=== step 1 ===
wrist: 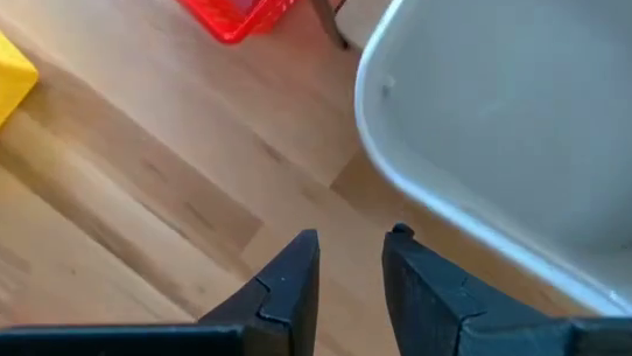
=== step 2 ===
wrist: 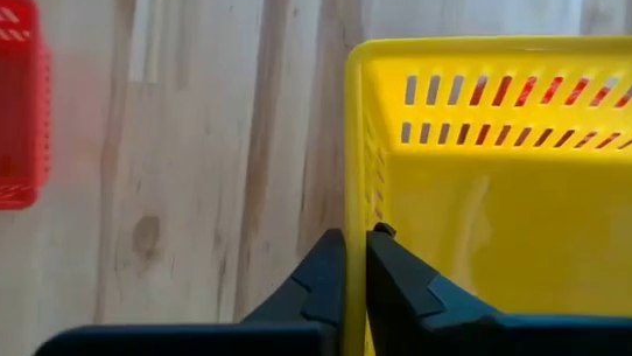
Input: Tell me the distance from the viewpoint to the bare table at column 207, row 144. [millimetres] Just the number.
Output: 277
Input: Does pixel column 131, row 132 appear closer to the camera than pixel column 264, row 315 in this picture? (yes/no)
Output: no
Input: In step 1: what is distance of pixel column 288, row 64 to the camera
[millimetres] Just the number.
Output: 233
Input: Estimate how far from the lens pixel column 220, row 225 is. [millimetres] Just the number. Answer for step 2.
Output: 280
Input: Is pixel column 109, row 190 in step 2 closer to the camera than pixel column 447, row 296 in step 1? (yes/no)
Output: no
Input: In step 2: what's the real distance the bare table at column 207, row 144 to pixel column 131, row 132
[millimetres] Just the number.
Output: 52
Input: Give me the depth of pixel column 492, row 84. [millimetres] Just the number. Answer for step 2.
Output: 141
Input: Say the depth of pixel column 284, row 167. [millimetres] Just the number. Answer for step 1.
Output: 242
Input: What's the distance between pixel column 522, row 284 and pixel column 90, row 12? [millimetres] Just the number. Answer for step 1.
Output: 325
